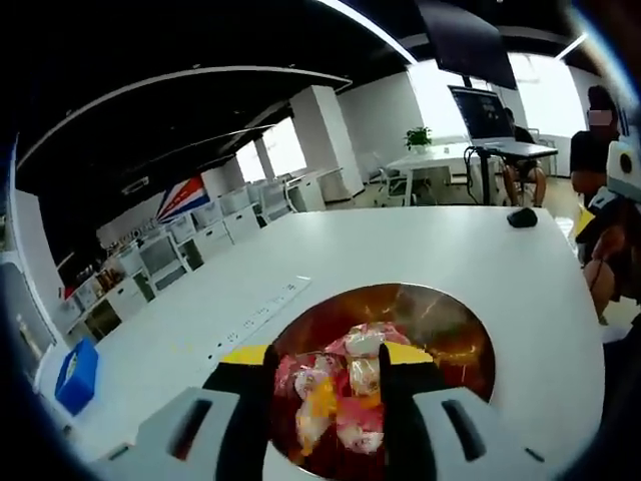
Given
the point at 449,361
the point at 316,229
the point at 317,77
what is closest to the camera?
the point at 449,361

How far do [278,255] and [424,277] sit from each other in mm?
442

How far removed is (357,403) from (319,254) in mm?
450

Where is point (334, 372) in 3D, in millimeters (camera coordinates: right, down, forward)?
(5, 112, 161)

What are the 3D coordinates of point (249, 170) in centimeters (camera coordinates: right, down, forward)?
(-237.3, -221.4, 582.3)

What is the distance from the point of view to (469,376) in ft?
0.379

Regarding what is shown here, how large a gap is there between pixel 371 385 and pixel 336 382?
0.097ft

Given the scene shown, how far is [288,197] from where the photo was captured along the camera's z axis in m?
2.821

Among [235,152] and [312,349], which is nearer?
[312,349]

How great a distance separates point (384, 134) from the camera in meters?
4.177

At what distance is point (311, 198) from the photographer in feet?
9.768

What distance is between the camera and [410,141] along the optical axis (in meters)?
2.310

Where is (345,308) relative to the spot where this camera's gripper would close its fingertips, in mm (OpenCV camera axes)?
(22, 23, 108)

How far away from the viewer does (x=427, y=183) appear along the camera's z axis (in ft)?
6.778

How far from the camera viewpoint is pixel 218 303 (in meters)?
0.476

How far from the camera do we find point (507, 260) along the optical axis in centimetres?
29.0

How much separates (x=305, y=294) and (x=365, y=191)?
13.353 feet

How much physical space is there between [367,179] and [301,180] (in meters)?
2.161

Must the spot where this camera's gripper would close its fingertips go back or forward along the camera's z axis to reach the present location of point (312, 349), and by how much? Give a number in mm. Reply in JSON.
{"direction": "forward", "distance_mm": 82}

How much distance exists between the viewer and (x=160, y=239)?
60.92 inches

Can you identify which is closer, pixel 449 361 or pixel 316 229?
pixel 449 361

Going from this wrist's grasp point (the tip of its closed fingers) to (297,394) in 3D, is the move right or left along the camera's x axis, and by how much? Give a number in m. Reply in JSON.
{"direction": "left", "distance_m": 0.024}

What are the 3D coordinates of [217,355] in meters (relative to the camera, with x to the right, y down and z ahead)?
(-0.198, 0.199, 0.303)

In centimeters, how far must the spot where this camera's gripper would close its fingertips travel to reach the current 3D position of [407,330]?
12.4

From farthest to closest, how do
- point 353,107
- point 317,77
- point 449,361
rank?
point 353,107 → point 317,77 → point 449,361

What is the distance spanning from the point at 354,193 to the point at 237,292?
400.9cm

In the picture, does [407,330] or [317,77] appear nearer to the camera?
[407,330]
